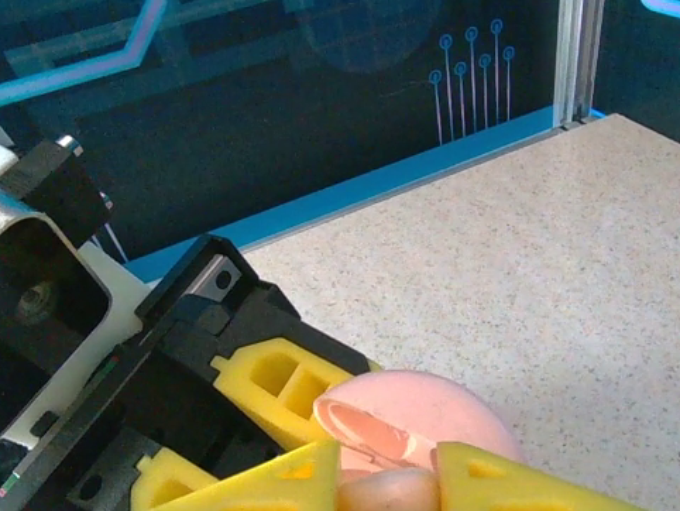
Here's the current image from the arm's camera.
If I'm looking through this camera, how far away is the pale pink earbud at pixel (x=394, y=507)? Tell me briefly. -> Maybe 82 mm.
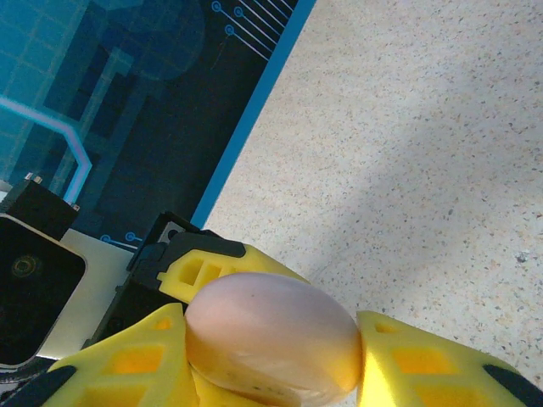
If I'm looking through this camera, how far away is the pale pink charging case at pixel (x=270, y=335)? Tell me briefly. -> Maybe 78 mm.
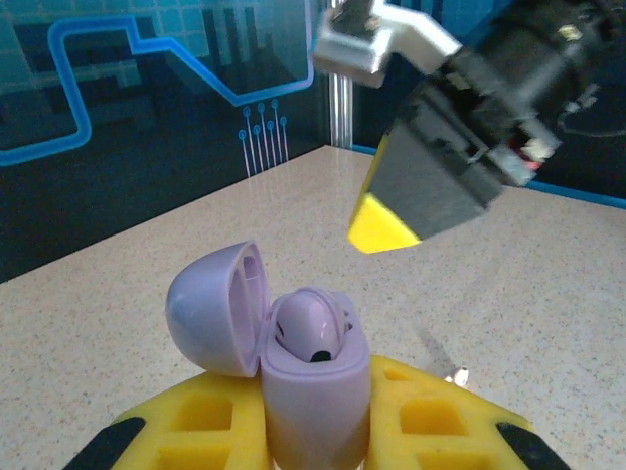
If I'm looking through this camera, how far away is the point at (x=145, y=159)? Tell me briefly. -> Maybe 613 mm.
